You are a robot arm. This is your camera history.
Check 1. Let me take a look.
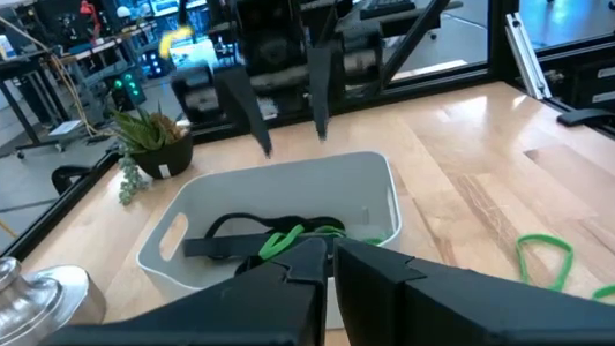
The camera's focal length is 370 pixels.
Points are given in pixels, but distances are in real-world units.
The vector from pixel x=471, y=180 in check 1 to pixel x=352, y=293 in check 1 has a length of 0.367 m.
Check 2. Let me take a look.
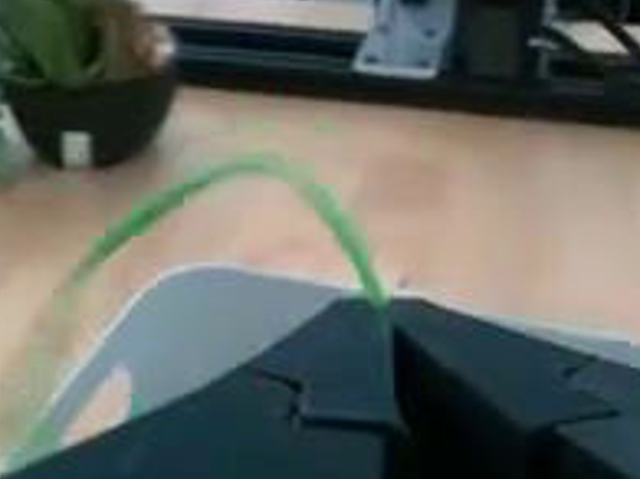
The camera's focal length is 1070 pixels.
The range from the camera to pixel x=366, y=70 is 0.646 m.
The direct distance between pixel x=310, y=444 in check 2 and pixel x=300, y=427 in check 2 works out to 0.003 m.
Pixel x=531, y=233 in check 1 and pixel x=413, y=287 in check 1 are 0.317 m apart.
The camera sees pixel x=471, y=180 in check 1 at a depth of 0.414 m.
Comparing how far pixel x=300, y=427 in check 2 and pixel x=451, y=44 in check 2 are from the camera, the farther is pixel x=451, y=44 in check 2.
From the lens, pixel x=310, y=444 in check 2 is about 0.065 m away.
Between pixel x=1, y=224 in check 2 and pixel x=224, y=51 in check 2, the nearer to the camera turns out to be pixel x=1, y=224 in check 2.
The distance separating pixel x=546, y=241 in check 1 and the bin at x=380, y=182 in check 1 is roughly 0.143 m.
